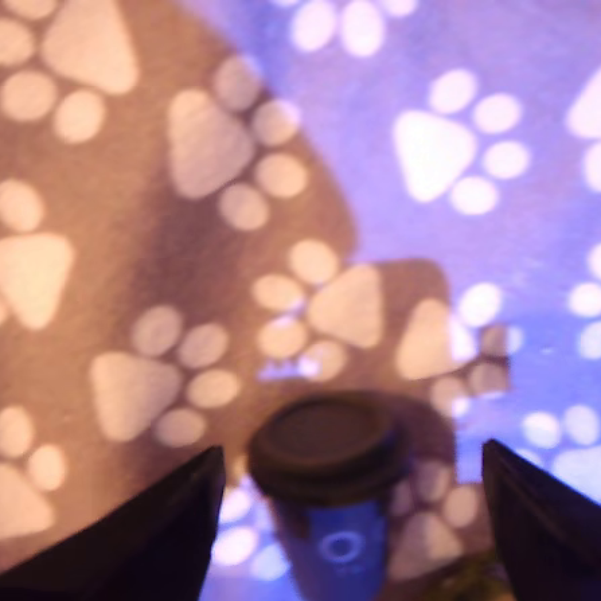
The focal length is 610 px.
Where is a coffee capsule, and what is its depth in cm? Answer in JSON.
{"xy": [327, 506], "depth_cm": 12.0}
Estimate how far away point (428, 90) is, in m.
0.141
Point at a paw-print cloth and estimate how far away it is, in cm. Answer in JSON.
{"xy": [539, 202], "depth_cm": 15.0}
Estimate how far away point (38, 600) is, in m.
0.065
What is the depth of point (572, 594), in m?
0.087
